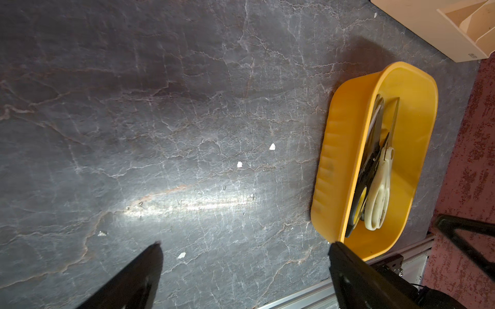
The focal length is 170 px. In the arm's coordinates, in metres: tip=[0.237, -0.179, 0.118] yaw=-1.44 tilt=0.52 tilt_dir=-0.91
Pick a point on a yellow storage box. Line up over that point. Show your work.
Yellow storage box: pixel (401, 80)
Spot straight below the gripper: (202, 182)
Error right in the picture: about 0.260 m
Error up in the picture: about 0.108 m
Picture right, in the arm's axes = (cos(yaw), sin(yaw)) = (cos(-1.44), sin(-1.44)) = (0.130, -0.991)
Picture up, in the arm's axes = (-sin(yaw), cos(yaw)) = (0.991, 0.130)
Move = error right * picture right + error up * picture up = 0.260 * (0.130, -0.991) + 0.108 * (0.991, 0.130) = (0.141, -0.244) m
Goal = tip + move = (0.237, -0.179) + (0.141, -0.244) = (0.378, -0.423) m
Length of the move = sqrt(0.141^2 + (-0.244)^2) = 0.282 m
Lined up before the move (within 0.02 m)? 0.282 >= 0.02, so no
